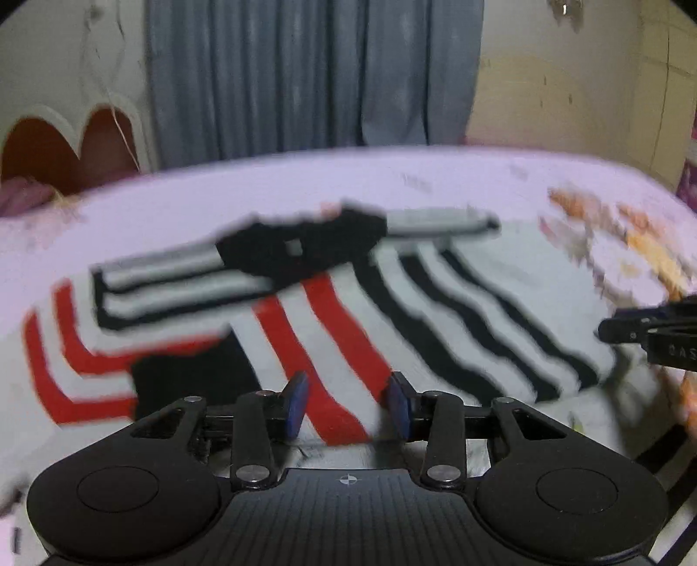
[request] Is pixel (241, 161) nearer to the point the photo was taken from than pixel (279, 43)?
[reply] No
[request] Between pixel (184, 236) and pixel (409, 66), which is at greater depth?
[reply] Pixel (409, 66)
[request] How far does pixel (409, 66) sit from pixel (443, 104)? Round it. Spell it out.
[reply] Twenty-four centimetres
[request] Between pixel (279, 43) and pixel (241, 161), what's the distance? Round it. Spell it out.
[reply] Fifty-six centimetres
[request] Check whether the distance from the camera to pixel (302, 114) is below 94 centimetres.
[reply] No
